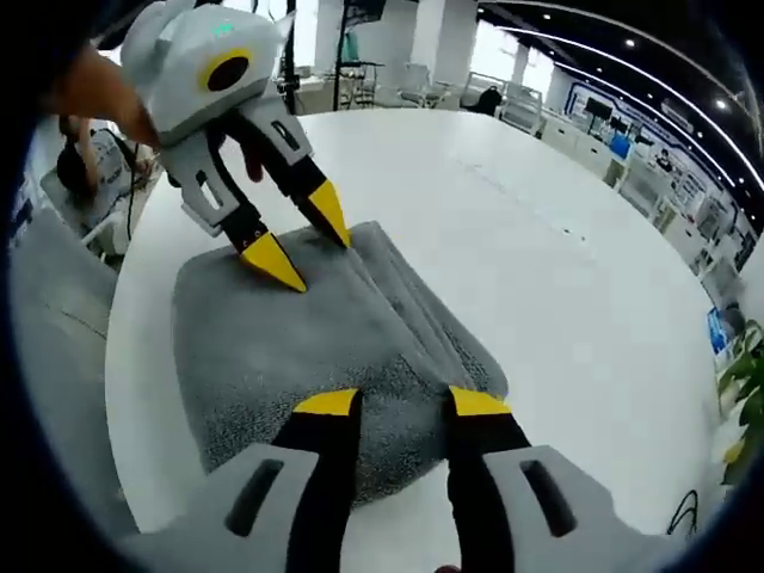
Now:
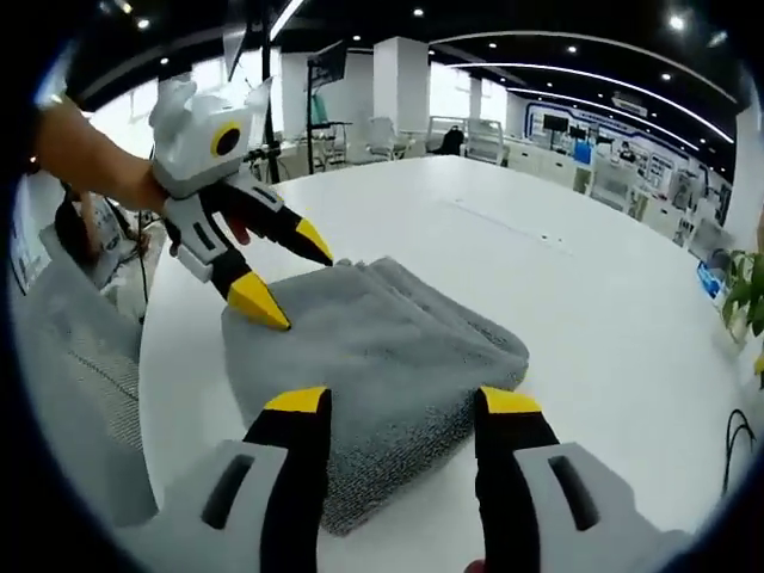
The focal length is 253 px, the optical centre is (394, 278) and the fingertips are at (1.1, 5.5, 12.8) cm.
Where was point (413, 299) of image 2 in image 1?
[386, 291]
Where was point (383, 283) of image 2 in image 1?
[358, 265]
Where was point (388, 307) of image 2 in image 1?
[359, 298]
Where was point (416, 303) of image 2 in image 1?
[387, 299]
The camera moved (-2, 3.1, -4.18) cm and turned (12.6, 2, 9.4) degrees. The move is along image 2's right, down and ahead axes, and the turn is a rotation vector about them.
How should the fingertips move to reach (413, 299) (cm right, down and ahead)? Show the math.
In image 1: (386, 291)
Lens distortion: small
Without the rotation = (386, 291) rotated by (-12.6, -2, -9.4) degrees = (384, 350)
Shift in y = 350 - 299 = 51 px
Pixels from centre = 350 - 278 = 72 px
Depth = (focal length * move down - pixels from centre * move ahead) / shift = (253 * 3.1 - 72 * (-4.18)) / 51 = (784.3 - (-300.96)) / 51 = 1085.26 / 51 = 21.3 cm
Right of the camera = (x - centre x) * depth / focal length = (413 - 394) * 21.3 / 253 = 1.6 cm
Down from the camera = (y - centre y) * depth / focal length = (299 - 278) * 21.3 / 253 = 1.8 cm
From the fingertips = (right, down, depth) - fingertips = (1.6, 1.8, 21.3) - (1.1, 5.5, 12.8) = (0.5, -3.7, 8.5) cm
Between the fingers? no
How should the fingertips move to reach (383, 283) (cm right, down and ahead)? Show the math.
In image 1: (358, 265)
Lens distortion: small
Without the rotation = (358, 265) rotated by (-12.6, -2, -9.4) degrees = (351, 328)
Shift in y = 328 - 283 = 45 px
Pixels from centre = 328 - 278 = 50 px
Depth = (focal length * move down - pixels from centre * move ahead) / shift = (253 * 3.1 - 50 * (-4.18)) / 45 = (784.3 - (-209)) / 45 = 993.3 / 45 = 22.1 cm
Right of the camera = (x - centre x) * depth / focal length = (383 - 394) * 22.1 / 253 = -1.0 cm
Down from the camera = (y - centre y) * depth / focal length = (283 - 278) * 22.1 / 253 = 0.4 cm
From the fingertips = (right, down, depth) - fingertips = (-1.0, 0.4, 22.1) - (1.1, 5.5, 12.8) = (-2.1, -5.1, 9.3) cm
Between the fingers? no
